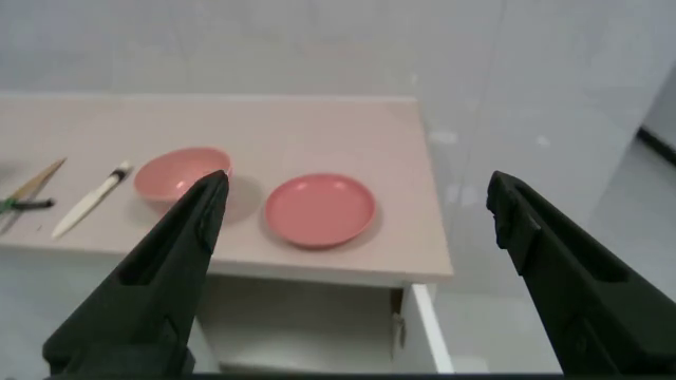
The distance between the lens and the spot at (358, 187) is 0.56 m.
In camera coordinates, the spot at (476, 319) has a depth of 1.21 m.
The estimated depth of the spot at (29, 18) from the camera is 0.88 m.
